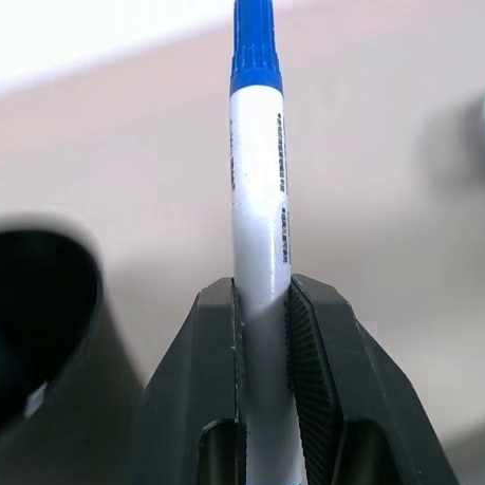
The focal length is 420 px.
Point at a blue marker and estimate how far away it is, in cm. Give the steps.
Location: (261, 243)
Opposite edges: (234, 255), (289, 252)
Size in the image = sqrt((289 - 234)**2 + (255 - 252)**2) = 55 px
True size ~ 1.2 cm
Depth = focal length * true size / size in the image = 420 * 1.2 / 55 = 9.2 cm
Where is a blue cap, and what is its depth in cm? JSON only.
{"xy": [254, 60], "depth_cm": 9.9}
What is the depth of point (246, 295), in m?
0.089
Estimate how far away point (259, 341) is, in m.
0.087
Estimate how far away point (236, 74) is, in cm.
10.0
